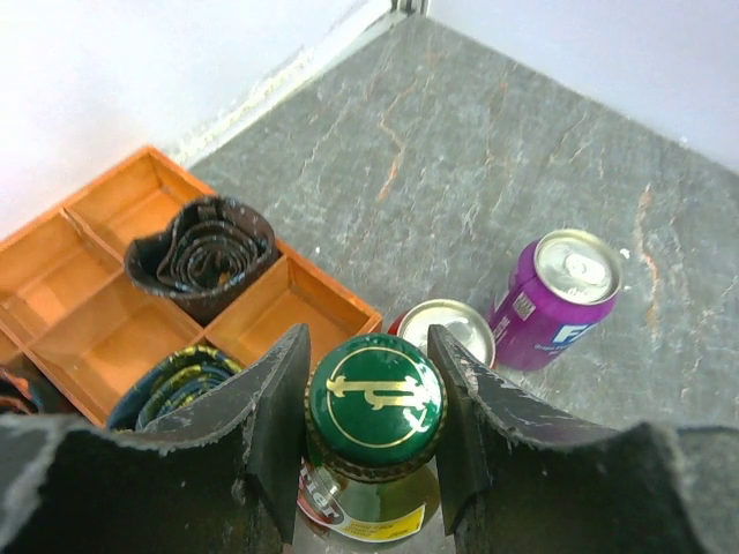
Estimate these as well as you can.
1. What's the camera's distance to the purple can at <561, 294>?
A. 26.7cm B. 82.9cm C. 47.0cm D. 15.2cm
A. 26.7cm
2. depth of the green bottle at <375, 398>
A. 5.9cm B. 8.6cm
B. 8.6cm
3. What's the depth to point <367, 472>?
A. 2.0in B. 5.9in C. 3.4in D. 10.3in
C. 3.4in
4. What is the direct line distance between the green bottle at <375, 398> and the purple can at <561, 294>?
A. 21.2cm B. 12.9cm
A. 21.2cm
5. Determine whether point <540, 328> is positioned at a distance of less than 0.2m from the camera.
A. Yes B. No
B. No
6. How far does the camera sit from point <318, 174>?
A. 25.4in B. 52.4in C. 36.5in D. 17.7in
D. 17.7in
